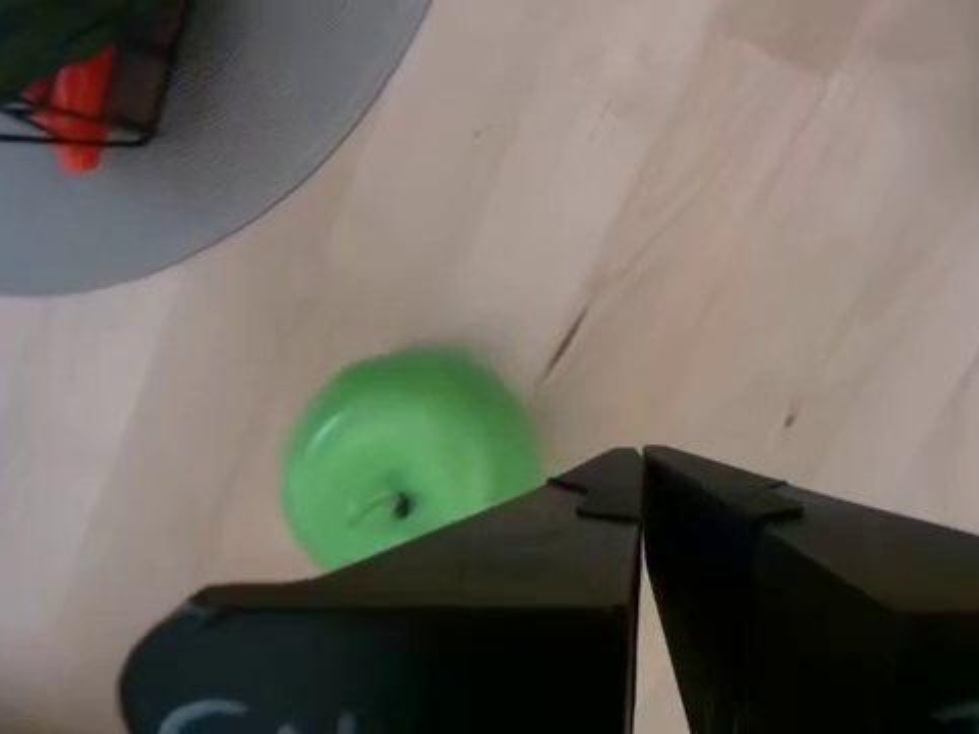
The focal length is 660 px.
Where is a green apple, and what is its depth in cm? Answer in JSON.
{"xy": [408, 453], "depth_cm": 19.4}
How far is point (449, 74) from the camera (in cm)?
23.9
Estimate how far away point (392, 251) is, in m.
0.248
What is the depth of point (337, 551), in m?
0.200
